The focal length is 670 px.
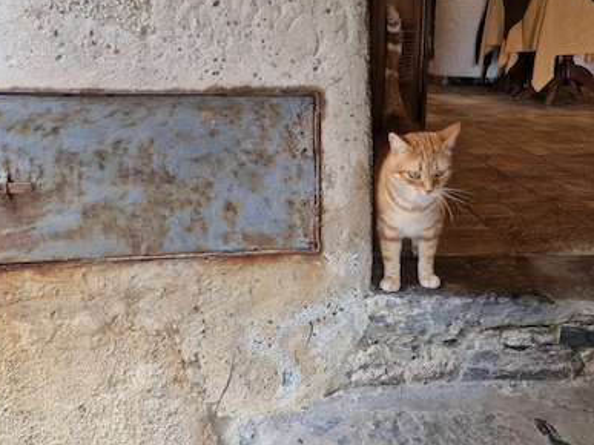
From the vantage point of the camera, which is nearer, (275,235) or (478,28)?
(275,235)

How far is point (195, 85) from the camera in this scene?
1.51 m

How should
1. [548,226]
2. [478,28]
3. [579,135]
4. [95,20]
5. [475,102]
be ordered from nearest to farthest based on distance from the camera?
[95,20] → [548,226] → [579,135] → [475,102] → [478,28]

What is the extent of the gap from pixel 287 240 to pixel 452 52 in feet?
17.5

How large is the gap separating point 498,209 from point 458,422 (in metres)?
1.00

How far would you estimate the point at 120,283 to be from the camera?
1627 millimetres

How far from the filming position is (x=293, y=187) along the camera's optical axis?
1.60 metres

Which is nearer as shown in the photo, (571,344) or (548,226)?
(571,344)

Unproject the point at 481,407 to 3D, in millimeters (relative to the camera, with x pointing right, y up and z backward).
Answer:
(458, -459, -1643)

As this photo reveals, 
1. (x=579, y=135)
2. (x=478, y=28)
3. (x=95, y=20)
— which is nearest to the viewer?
(x=95, y=20)

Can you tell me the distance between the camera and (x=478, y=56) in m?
6.36

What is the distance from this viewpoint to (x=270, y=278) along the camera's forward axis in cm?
166

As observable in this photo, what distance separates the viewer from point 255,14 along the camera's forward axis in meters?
1.48

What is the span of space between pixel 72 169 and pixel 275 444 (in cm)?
79

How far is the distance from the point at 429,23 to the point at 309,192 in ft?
4.05

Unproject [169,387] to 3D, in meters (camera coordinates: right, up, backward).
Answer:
(-0.32, -0.41, -1.70)

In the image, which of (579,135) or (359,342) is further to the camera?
(579,135)

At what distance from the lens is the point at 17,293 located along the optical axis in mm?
1605

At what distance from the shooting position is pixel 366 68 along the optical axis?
1542mm

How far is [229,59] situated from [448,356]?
0.92 metres

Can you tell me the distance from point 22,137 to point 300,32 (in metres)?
0.65

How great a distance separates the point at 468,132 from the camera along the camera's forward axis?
3.90 meters

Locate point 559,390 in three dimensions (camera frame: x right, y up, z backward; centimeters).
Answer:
(68, -43, -169)
